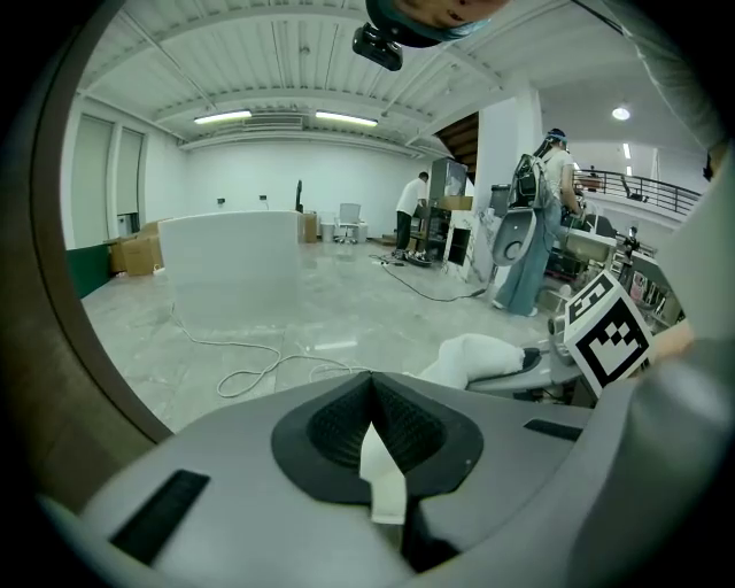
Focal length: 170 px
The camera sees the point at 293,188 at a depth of 13 feet.
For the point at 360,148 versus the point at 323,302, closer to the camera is the point at 323,302.
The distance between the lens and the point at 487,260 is 6 feet.
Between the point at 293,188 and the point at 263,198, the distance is 3 feet.
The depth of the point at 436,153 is 13 feet.
